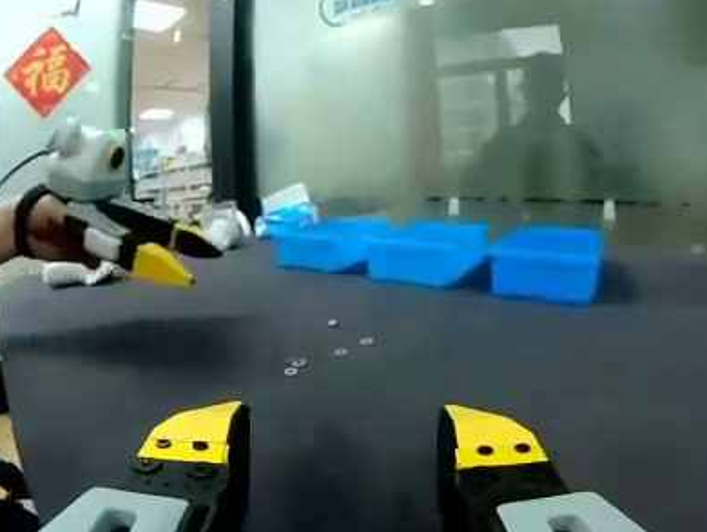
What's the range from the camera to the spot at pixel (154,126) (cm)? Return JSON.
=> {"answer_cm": 144.0}
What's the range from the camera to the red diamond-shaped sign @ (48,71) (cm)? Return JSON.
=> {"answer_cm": 114.7}
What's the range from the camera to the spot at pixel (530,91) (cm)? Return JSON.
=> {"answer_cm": 56.3}
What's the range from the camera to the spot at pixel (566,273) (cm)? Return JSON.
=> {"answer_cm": 33.6}
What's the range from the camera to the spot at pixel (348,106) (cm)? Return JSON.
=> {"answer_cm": 79.0}
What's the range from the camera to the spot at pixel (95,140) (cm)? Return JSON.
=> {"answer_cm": 26.7}
